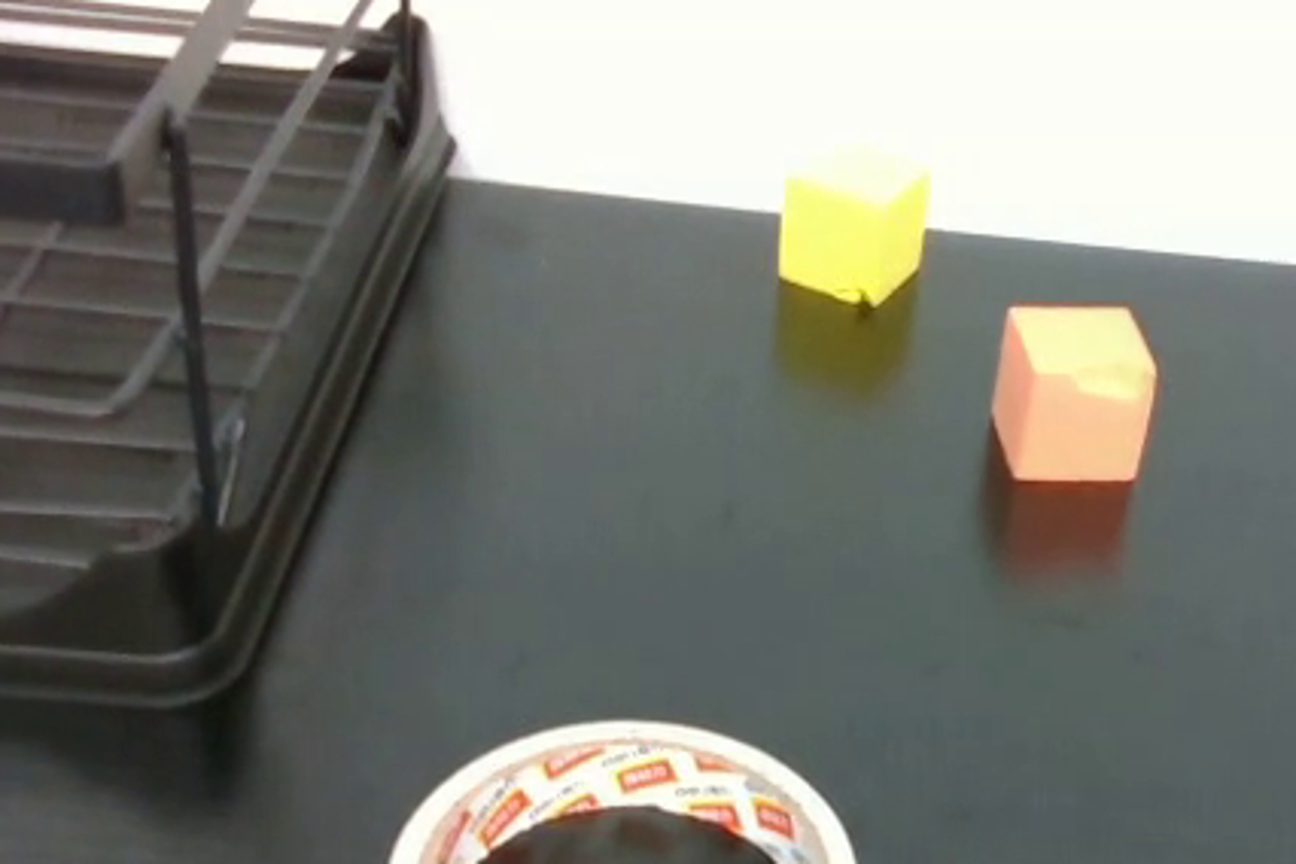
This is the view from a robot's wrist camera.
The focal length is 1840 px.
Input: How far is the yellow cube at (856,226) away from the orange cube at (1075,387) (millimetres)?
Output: 111 mm.
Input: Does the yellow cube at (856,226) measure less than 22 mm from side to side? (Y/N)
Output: N.
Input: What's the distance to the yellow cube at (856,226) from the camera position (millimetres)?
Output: 594 mm.
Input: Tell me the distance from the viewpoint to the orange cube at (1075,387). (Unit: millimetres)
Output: 529 mm.
